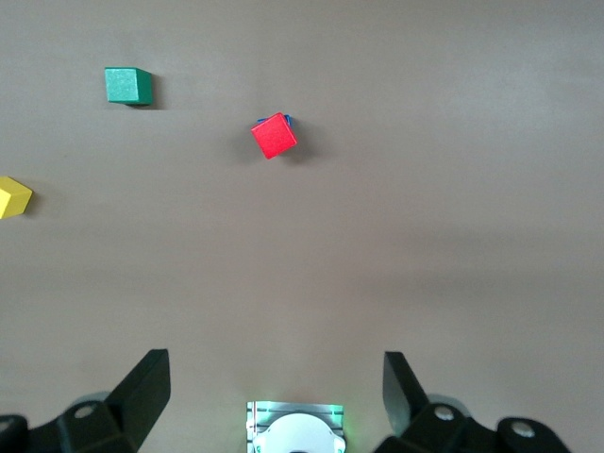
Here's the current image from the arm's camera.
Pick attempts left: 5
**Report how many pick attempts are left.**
There are 5 pick attempts left.

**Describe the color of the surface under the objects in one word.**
Gray

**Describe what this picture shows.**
Looking down past two black gripper fingers, a few colored blocks sit on a plain grayish surface, with a red one resting over a mostly hidden blue one, and a white and pale green object is at the bottom edge.

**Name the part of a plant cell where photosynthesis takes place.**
The chloroplast

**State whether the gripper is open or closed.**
It is open

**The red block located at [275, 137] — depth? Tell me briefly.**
51.5 cm from the camera.

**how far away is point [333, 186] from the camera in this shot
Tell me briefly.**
Estimated at 62.1 cm.

